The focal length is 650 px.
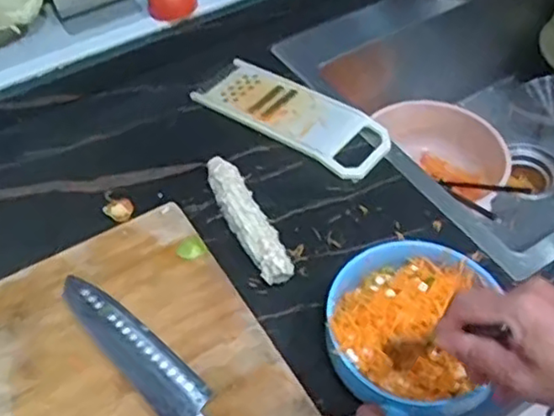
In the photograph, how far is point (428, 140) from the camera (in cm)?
98.0

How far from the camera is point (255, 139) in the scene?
748 mm

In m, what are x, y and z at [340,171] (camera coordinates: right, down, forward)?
(0.069, -0.040, 0.706)

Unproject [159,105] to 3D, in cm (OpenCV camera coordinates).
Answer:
(-14.5, -12.6, 80.3)

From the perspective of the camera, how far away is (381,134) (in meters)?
0.741

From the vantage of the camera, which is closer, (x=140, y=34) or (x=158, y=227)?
(x=158, y=227)

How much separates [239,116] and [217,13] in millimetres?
184

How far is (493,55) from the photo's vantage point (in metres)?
1.135

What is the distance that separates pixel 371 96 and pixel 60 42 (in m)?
0.464

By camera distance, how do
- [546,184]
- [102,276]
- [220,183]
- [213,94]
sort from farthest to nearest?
1. [546,184]
2. [213,94]
3. [220,183]
4. [102,276]

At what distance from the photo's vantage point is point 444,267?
576 millimetres

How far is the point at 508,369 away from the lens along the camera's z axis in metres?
0.394

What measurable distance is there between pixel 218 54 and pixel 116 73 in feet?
0.440

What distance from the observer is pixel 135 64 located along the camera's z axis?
0.792 m

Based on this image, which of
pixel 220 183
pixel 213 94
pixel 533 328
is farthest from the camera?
pixel 213 94

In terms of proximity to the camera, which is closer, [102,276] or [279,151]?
[102,276]

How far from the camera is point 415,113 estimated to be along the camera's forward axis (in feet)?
3.159

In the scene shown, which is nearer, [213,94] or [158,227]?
[158,227]

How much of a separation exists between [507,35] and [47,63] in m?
0.742

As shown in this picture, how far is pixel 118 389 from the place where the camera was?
1.763 feet

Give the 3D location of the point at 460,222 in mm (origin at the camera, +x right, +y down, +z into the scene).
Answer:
(190, 15, 675)

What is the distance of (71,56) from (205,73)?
16.3cm

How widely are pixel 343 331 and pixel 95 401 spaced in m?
0.208
